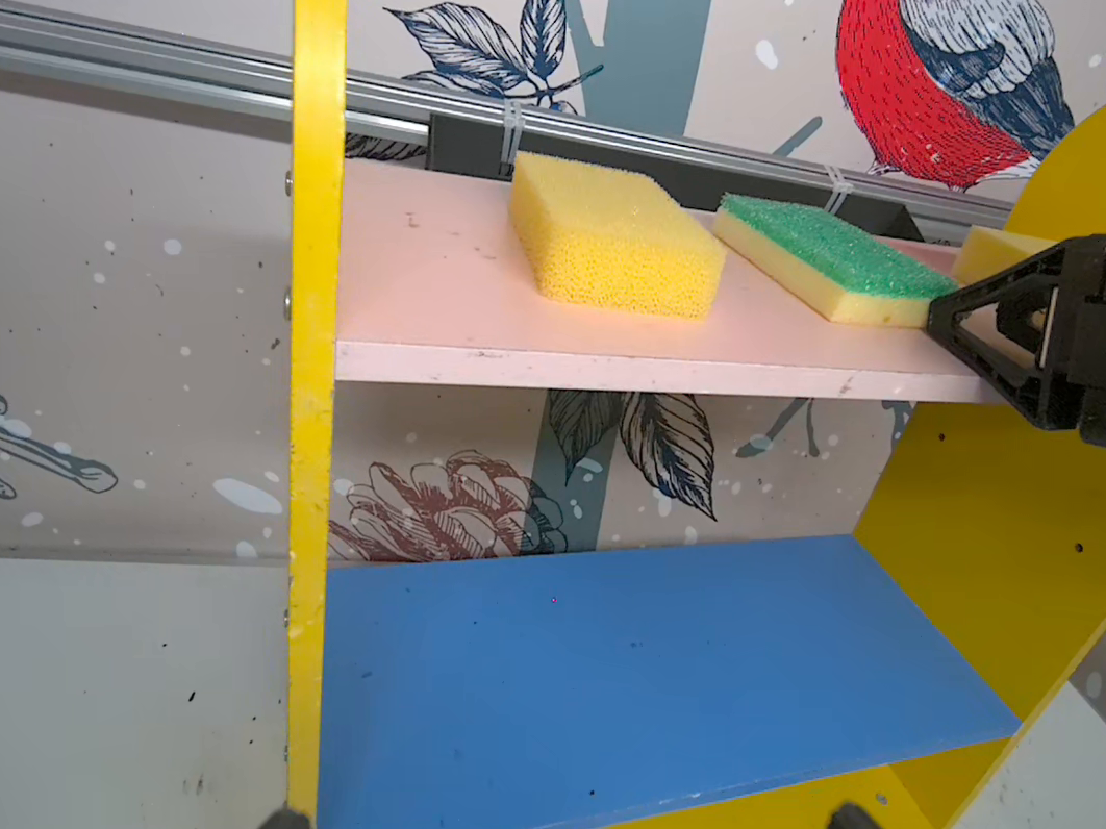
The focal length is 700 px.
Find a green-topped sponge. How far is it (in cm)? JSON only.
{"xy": [839, 270], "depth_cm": 31.9}
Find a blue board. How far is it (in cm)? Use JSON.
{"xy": [555, 695], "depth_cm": 45.0}
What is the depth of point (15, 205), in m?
0.53
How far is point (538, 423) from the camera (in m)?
0.72
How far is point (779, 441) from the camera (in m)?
0.79
